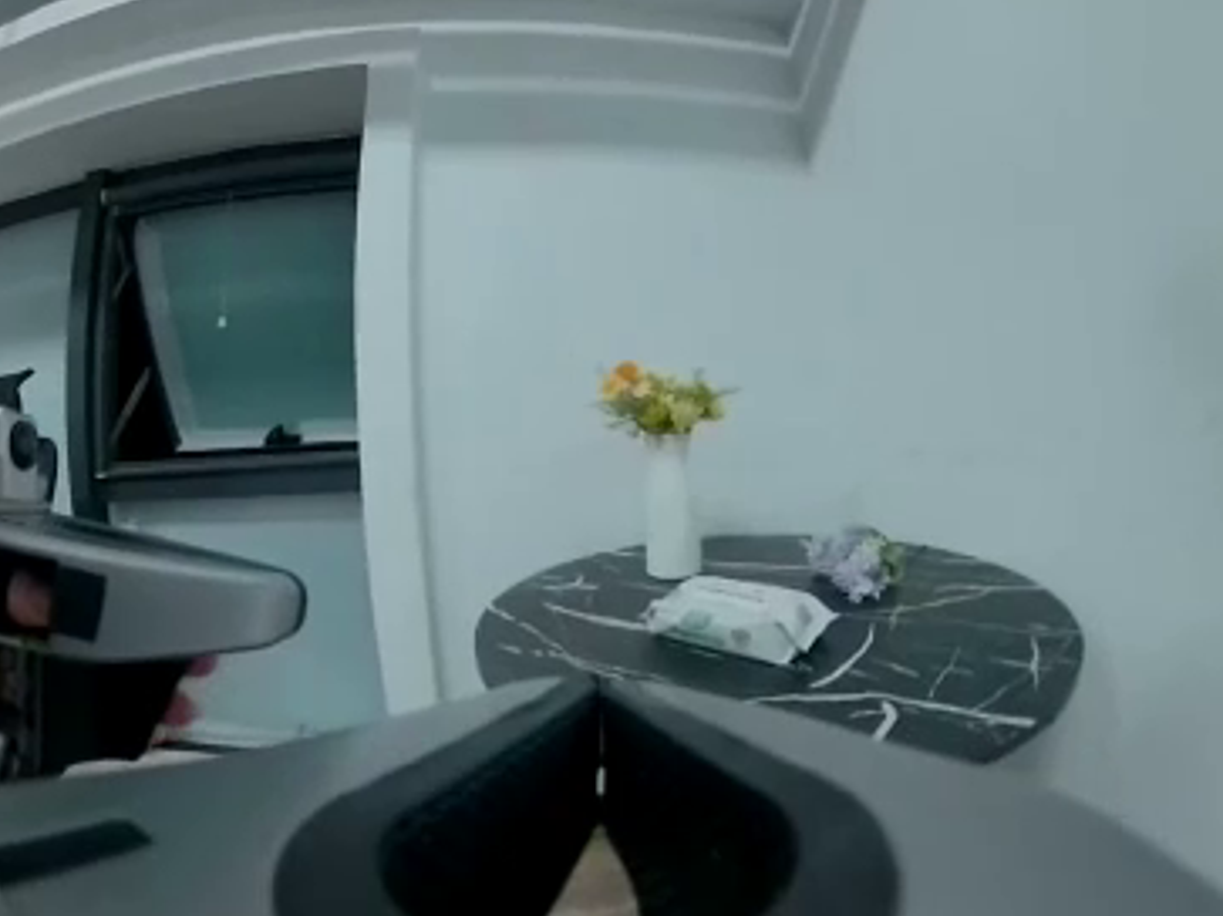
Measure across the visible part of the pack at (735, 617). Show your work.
Real span ≈ 19.5 cm
Endpoints: (654, 601), (823, 635)
Span in pixels = sqrt((823 - 654)^2 + (635 - 601)^2) = 172 px
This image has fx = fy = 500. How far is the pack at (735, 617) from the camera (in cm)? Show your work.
Distance from the camera = focal length * real span / span in pixels = 500 * 19.5 / 172 = 56.7 cm
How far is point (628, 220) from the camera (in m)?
1.078
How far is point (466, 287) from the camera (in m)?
1.010
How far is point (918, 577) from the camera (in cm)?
69.5
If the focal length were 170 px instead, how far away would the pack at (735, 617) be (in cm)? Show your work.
Distance from the camera = focal length * real span / span in pixels = 170 * 19.5 / 172 = 19.3 cm
